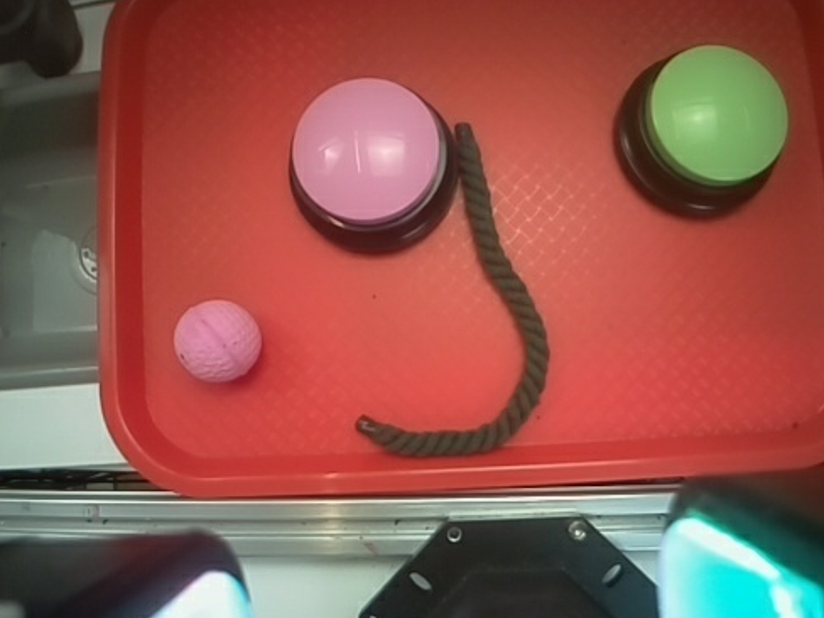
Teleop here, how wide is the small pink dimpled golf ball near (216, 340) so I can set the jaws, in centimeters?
4.2 cm
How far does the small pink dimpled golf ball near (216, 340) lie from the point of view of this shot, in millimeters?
269 mm
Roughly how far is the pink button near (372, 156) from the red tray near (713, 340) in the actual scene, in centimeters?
20.4 cm
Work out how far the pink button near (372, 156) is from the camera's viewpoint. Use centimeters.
27.1 cm
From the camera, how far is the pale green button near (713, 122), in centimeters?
27.6 cm
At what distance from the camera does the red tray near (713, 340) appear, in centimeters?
30.1 cm
